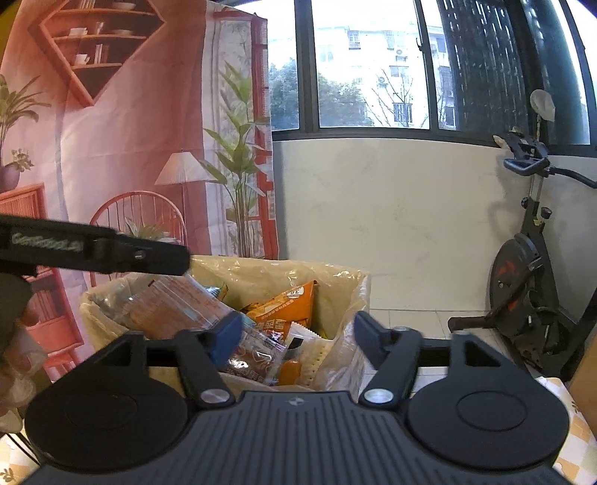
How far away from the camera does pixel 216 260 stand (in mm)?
390

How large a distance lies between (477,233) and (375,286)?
66.9 centimetres

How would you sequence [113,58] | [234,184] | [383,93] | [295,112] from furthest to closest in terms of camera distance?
[295,112] > [383,93] > [234,184] > [113,58]

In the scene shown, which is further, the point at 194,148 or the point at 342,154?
the point at 342,154

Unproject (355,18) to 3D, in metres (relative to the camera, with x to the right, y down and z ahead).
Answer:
(0.359, -1.404, 1.252)

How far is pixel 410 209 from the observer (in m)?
1.376

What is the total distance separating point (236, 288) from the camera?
0.374m

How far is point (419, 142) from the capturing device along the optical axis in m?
1.273

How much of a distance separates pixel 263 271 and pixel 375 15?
176.9 cm

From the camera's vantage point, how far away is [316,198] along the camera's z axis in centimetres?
149.3

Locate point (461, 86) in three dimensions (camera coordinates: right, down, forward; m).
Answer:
(0.974, -0.949, 1.227)

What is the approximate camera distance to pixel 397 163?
4.372ft

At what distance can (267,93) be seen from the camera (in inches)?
47.50

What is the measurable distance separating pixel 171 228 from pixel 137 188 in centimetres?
20.7

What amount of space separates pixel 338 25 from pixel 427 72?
61.0 centimetres

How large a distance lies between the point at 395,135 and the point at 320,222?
2.124 ft

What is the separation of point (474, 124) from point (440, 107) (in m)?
0.229

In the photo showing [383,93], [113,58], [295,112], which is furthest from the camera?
[295,112]

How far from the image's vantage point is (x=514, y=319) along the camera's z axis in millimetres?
945

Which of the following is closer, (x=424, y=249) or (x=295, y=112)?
(x=424, y=249)

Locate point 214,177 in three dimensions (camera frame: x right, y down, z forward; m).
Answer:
(-0.337, -0.288, 1.087)

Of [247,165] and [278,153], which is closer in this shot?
[247,165]

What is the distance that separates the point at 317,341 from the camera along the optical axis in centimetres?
24.4
